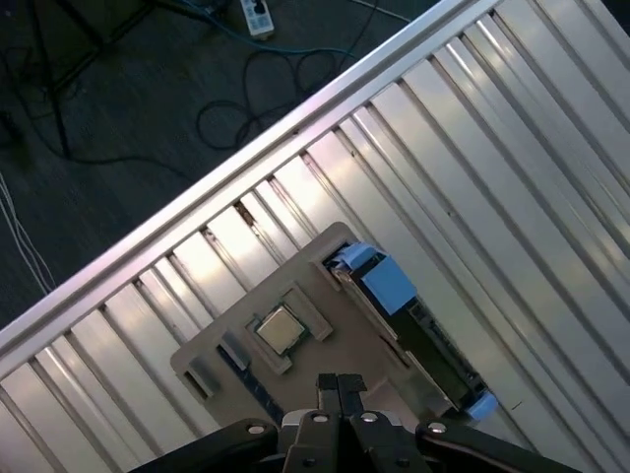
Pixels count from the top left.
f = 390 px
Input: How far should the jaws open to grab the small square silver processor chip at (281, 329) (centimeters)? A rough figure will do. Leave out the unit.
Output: 3
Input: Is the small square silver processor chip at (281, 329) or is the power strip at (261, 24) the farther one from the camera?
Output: power strip
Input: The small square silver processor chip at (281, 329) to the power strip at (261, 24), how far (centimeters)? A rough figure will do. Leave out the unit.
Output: 116
